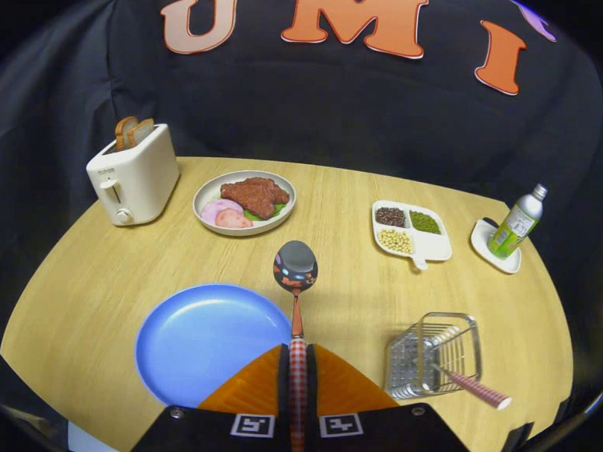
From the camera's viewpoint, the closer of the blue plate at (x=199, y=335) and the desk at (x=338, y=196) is the blue plate.
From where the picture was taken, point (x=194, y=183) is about 58 cm away.
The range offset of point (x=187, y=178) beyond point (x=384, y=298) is 25 cm.
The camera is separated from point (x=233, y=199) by 49 cm.
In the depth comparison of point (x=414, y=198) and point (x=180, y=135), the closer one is point (x=414, y=198).
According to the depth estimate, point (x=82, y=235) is 41 cm from the camera.
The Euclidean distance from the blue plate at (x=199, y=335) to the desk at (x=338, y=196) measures 42 cm.
